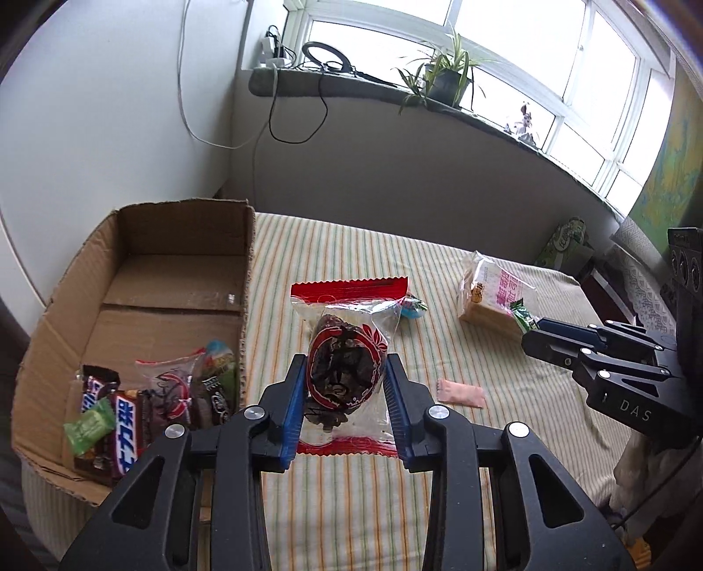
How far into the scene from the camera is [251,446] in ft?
0.212

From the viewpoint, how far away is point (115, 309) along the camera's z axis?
0.605ft

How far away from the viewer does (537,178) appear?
0.639 meters

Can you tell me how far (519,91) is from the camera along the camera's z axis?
0.979 meters

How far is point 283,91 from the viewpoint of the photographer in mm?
503

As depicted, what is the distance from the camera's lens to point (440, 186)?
0.679 metres

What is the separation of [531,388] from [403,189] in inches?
23.61

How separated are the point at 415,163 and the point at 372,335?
0.661 metres

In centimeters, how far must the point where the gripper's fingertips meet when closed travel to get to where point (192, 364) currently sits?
10.1

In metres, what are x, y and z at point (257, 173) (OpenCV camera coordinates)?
(-0.235, -0.314, 0.641)

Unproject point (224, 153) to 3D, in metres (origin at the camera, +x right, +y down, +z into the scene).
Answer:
(-0.307, -0.350, 0.571)

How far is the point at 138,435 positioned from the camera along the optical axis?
10.9 cm

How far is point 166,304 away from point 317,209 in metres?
0.578

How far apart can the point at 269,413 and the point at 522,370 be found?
281 millimetres

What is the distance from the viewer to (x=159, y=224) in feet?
0.737

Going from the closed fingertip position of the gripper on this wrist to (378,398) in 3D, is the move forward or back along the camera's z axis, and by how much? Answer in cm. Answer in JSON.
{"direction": "back", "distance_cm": 2.9}

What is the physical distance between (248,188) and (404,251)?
52.8cm

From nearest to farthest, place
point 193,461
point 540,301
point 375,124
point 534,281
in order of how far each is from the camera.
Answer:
1. point 193,461
2. point 540,301
3. point 534,281
4. point 375,124

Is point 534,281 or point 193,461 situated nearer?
point 193,461

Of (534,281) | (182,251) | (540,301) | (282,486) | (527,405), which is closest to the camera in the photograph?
(282,486)

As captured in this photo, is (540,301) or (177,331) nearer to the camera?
(177,331)

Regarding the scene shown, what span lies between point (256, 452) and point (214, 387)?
0.100 meters

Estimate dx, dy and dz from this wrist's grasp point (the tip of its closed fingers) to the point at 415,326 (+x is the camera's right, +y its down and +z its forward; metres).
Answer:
(0.069, -0.001, 0.129)

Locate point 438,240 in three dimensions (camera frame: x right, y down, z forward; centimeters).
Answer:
(29.1, -16.0, 80.6)

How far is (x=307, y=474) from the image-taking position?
14.5 centimetres

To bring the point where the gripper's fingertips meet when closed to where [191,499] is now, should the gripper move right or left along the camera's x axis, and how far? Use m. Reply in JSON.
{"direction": "left", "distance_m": 0.041}

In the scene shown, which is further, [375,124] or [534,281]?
[375,124]
